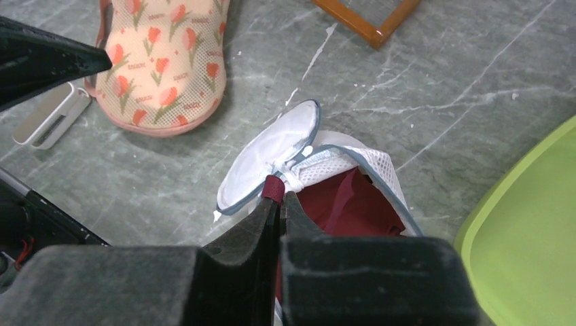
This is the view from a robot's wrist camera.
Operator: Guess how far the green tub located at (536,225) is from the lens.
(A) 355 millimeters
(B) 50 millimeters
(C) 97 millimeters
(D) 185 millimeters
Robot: A
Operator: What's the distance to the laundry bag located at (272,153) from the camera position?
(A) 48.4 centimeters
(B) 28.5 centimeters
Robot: B
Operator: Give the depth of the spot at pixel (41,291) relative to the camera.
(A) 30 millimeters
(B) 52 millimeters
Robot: A
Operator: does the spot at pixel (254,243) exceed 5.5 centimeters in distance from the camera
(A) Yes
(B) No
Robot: A
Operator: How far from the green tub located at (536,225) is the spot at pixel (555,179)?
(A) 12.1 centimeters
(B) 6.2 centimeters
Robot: B
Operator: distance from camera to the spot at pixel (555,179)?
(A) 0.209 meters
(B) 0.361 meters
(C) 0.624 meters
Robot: B
